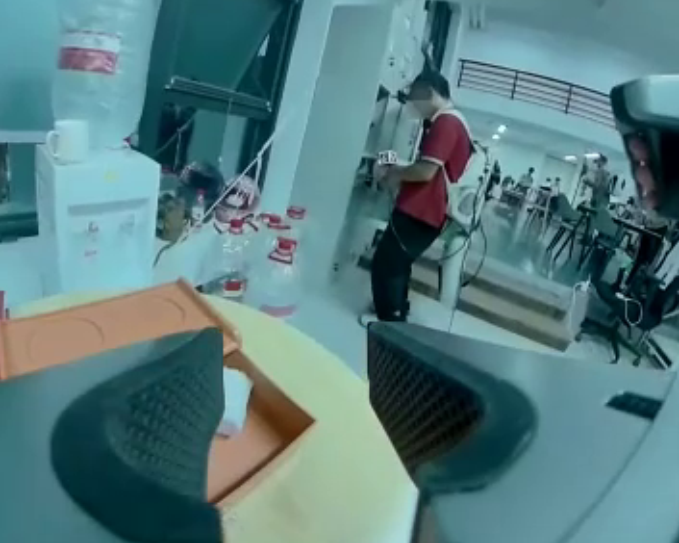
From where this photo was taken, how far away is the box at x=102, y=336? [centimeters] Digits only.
25.7

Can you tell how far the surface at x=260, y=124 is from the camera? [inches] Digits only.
68.9

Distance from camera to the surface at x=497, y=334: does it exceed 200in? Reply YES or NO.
NO

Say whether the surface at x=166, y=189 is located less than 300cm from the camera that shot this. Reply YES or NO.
YES

